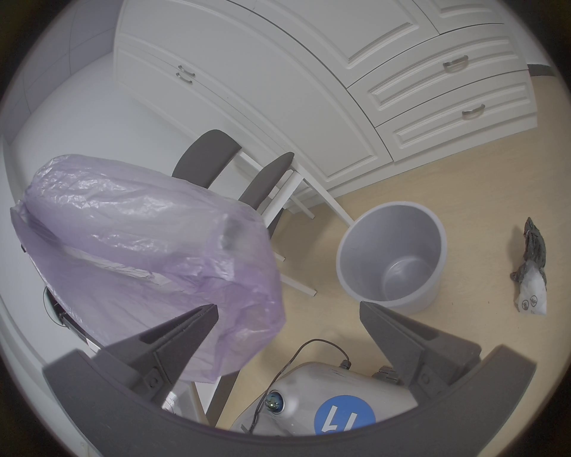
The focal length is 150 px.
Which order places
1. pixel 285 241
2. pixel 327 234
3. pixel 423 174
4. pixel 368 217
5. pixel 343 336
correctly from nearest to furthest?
pixel 368 217, pixel 343 336, pixel 423 174, pixel 327 234, pixel 285 241

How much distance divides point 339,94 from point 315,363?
0.78 meters

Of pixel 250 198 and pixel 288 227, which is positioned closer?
pixel 250 198

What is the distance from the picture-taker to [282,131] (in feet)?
2.09

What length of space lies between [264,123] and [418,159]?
70.1 centimetres

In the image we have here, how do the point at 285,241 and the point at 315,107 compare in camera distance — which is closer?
the point at 315,107

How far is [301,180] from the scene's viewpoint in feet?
1.60

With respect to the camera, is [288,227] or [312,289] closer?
[312,289]

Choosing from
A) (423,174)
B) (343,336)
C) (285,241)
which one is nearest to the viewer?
(343,336)

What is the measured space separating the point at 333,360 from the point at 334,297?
0.748 feet

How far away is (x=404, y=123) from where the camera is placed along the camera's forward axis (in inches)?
16.13

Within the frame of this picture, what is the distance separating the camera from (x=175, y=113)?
65.9 centimetres

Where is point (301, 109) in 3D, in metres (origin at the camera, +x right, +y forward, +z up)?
(0.065, 0.521, 0.479)

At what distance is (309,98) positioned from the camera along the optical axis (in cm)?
47.3

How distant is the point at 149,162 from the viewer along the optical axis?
80.9 cm

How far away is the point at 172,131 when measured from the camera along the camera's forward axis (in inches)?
35.94

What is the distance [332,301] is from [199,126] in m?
1.12

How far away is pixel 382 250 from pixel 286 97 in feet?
2.13

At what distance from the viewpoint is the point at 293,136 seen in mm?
641

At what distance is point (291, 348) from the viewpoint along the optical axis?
540 mm

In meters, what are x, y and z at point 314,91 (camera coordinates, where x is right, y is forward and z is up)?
(0.107, 0.446, 0.503)

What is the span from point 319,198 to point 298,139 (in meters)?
0.41

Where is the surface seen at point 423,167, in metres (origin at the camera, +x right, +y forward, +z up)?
(0.601, 0.505, 0.265)
